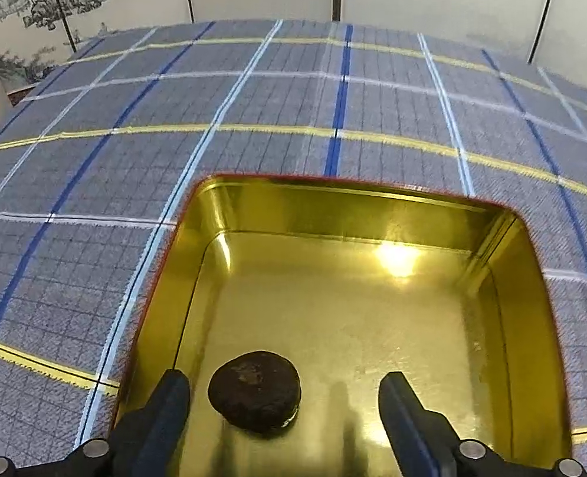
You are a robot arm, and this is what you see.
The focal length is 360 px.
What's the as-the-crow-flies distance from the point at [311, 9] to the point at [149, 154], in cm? It comes to 71.4 centimetres.
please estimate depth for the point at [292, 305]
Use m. The camera is 0.189 metres from the point at [292, 305].
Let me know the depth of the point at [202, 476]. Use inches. Close to 5.3 inches.
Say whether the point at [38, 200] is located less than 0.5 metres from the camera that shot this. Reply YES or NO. YES
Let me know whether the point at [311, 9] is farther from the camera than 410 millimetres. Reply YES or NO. YES
